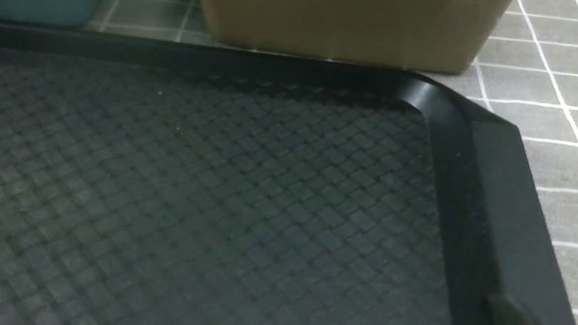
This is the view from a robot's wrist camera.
How far away from the viewer does the spot at 215,37 sit? Answer: 16.3 inches
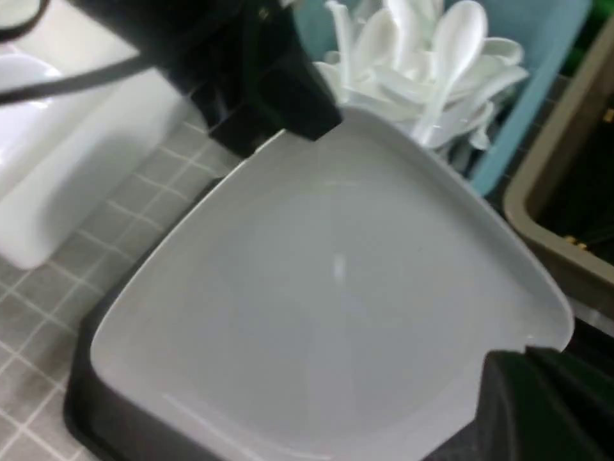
How far away from the viewer does the spot at 89,153 sit? Answer: 19.0 inches
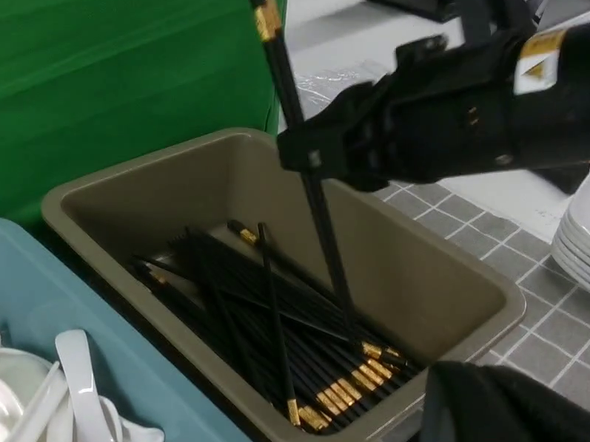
How far away from the viewer does the spot at 548,151 sit? Answer: 11.8 inches
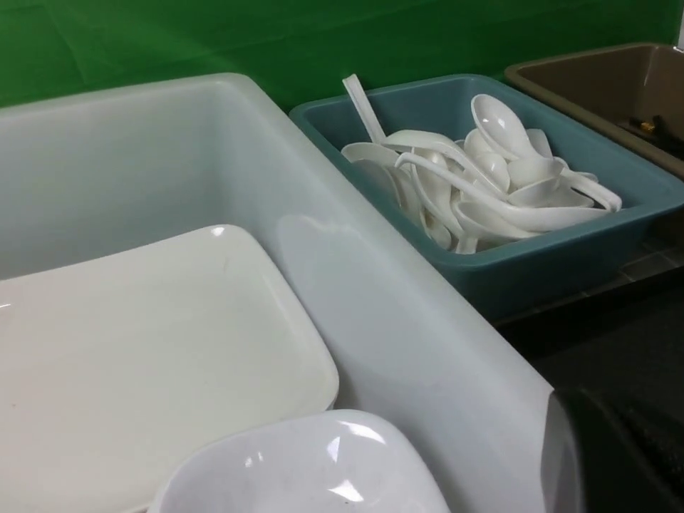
How far away from the viewer does the spot at 381,257 sit? Answer: 12.9 inches
